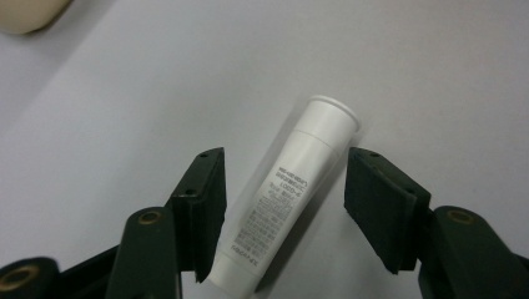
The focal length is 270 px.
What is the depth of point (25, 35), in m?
0.189
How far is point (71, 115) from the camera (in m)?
0.162
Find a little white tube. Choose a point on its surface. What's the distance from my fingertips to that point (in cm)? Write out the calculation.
Where the fingertips would meet: at (287, 167), depth ≈ 11.4 cm
Little white tube: at (327, 125), depth ≈ 11.3 cm
Ahead = object depth − fingertip depth = 11.3 − 11.4 = -0.1 cm
Right of the fingertips ≈ 1.7 cm
Down from the fingertips ≈ -1.8 cm
Straight-line distance = √(ahead² + right² + down²) = √((-0.1)² + 1.7² + (-1.8)²) = 2.5 cm
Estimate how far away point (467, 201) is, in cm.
11.8
